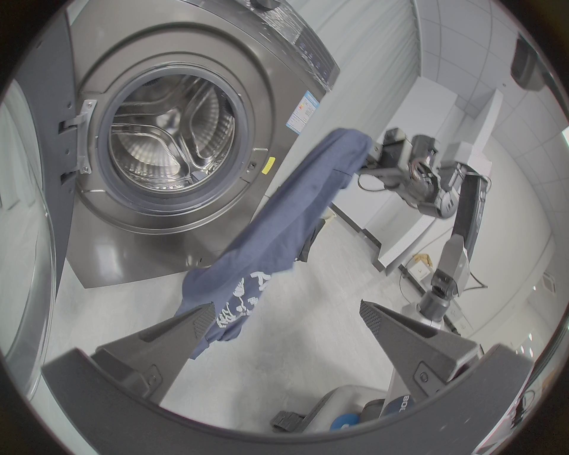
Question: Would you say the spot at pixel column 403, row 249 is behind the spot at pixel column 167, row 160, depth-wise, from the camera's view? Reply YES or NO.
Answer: YES

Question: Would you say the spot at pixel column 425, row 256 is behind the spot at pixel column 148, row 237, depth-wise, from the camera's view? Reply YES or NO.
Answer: YES

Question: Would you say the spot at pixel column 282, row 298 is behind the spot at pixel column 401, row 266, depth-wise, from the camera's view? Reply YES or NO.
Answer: NO

